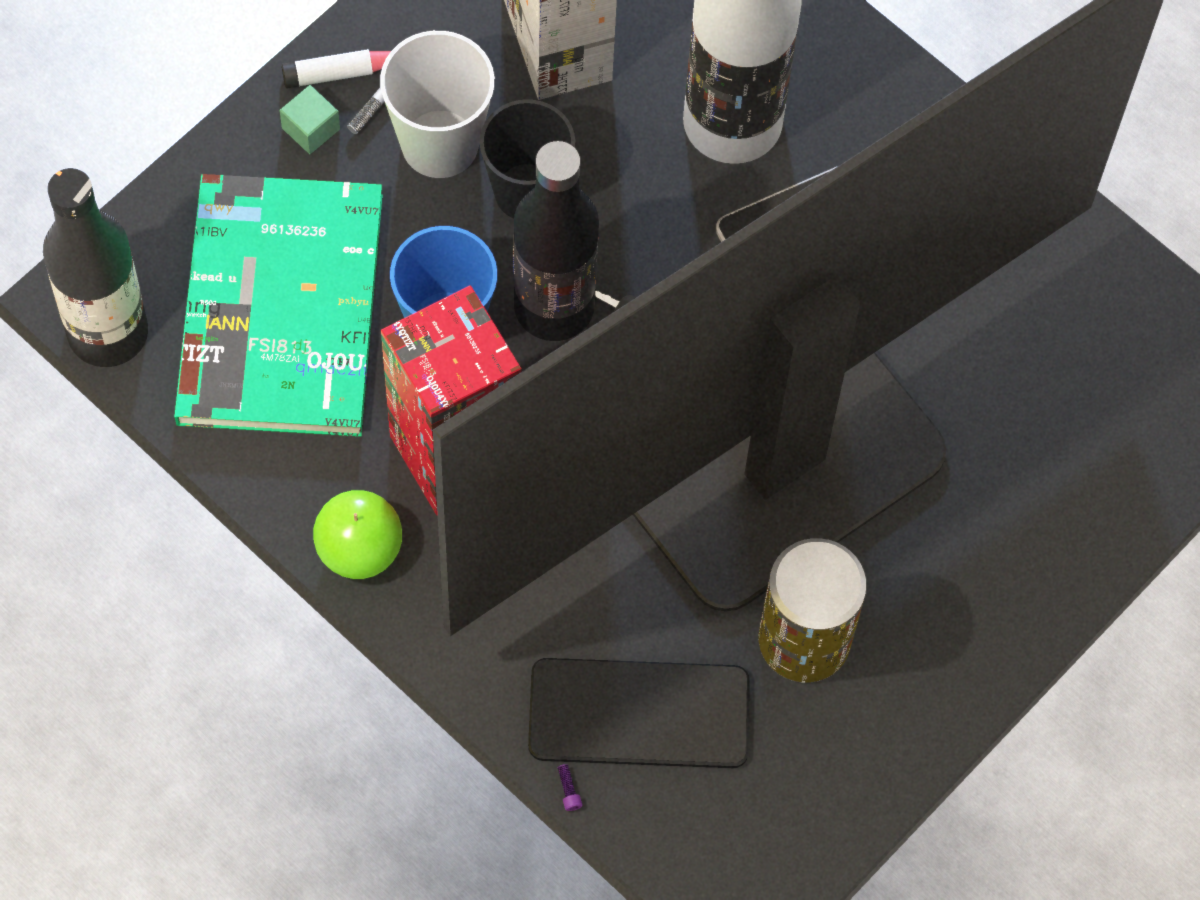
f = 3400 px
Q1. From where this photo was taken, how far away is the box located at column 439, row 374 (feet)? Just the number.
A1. 7.5

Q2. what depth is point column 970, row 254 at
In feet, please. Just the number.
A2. 7.8

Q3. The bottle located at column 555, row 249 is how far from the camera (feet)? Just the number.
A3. 7.8

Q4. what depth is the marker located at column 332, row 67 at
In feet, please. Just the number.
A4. 8.4

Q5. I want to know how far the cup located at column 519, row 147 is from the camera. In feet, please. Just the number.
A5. 8.3

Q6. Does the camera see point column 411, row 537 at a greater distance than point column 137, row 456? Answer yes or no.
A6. no

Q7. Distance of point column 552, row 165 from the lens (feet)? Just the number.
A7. 7.6

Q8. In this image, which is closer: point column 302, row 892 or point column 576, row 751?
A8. point column 576, row 751

